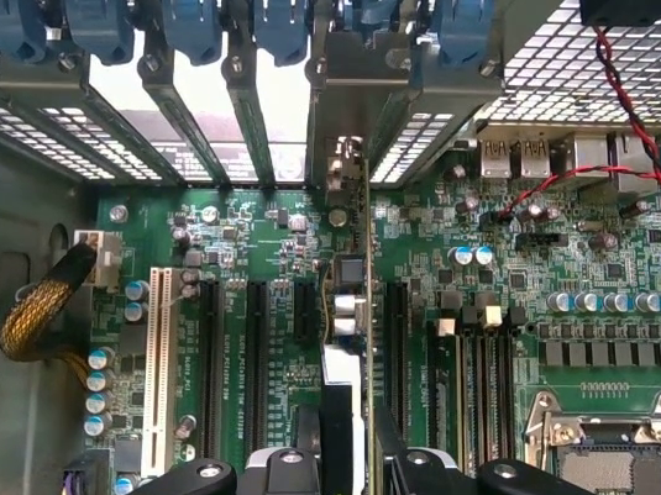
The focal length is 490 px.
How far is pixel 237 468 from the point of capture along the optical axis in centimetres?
21.0

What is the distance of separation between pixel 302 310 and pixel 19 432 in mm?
118

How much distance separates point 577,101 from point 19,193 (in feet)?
0.675

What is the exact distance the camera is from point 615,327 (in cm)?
22.8

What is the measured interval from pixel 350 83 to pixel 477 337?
0.144 metres

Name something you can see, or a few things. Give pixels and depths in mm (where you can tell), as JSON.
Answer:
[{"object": "gpu", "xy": [350, 307]}, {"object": "motherboard", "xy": [607, 246], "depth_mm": 231}]

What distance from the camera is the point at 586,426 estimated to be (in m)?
0.220

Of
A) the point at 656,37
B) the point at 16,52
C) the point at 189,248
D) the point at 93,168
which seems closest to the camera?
the point at 16,52

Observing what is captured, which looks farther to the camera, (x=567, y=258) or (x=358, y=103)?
(x=567, y=258)

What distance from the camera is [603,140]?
0.207 m

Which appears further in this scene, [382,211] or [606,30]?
[382,211]

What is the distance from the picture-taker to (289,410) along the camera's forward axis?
215mm

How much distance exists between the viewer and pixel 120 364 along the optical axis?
21.0 cm

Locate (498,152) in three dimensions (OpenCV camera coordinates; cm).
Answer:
(7.4, -4.2, 21.6)

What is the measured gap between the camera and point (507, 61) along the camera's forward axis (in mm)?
141

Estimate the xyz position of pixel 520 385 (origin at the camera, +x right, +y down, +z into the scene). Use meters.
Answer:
(0.085, 0.062, 0.222)

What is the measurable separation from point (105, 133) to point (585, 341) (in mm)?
215

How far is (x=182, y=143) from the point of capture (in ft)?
0.538
